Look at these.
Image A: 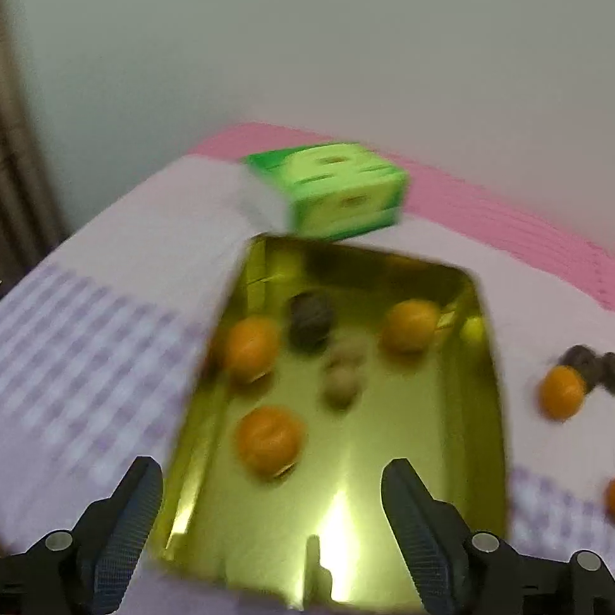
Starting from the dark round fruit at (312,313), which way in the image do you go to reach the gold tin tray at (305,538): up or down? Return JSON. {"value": "down"}
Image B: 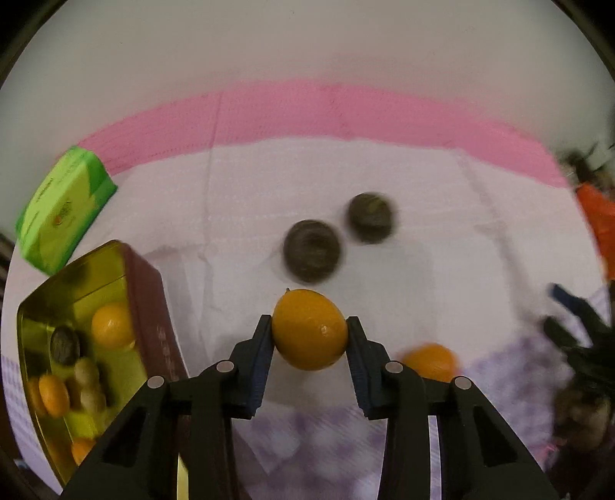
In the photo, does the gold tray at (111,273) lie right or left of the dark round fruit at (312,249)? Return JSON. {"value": "left"}
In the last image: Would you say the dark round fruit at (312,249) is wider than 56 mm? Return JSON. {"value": false}
